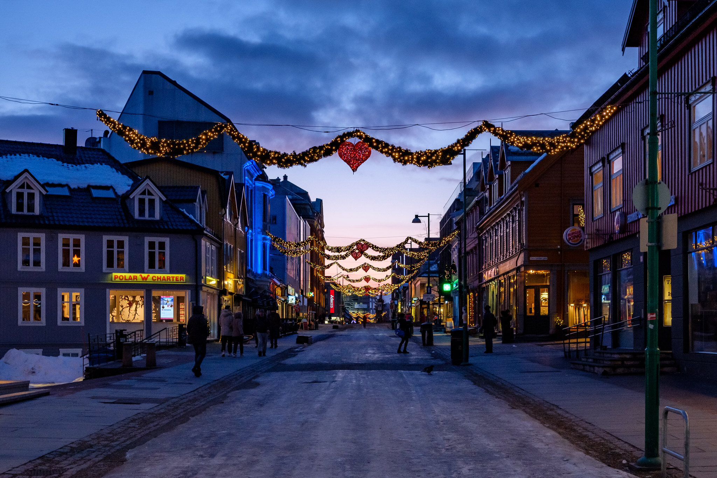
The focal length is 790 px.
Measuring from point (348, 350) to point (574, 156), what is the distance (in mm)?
15422

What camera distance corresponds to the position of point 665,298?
68.3 feet

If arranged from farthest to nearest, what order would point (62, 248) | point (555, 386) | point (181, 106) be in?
point (181, 106), point (62, 248), point (555, 386)

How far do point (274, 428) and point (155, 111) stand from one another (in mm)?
44003

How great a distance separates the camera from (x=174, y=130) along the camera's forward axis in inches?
2076

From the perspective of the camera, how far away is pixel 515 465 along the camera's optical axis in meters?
8.80

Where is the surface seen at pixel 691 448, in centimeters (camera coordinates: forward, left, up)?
(968, -406, -255)

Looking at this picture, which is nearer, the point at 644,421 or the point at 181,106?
the point at 644,421

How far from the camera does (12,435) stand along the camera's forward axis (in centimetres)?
1077

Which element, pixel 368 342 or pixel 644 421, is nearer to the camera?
pixel 644 421

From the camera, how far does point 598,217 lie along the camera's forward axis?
2650cm

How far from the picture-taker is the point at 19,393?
1503 centimetres

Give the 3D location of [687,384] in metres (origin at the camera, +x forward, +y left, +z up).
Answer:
(16.89, -6.99, -3.09)

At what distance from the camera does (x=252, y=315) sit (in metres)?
61.3

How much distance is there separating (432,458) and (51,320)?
33.2m

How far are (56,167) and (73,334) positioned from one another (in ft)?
29.3

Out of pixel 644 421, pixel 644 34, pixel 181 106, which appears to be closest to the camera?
pixel 644 421

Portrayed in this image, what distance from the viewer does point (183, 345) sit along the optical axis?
1453 inches

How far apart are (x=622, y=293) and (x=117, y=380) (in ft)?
49.3

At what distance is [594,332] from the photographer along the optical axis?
26.5 meters

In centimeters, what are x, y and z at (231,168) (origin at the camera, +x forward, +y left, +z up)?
(5584, 894, 494)

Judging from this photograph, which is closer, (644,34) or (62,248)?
(644,34)

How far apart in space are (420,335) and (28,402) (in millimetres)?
41389
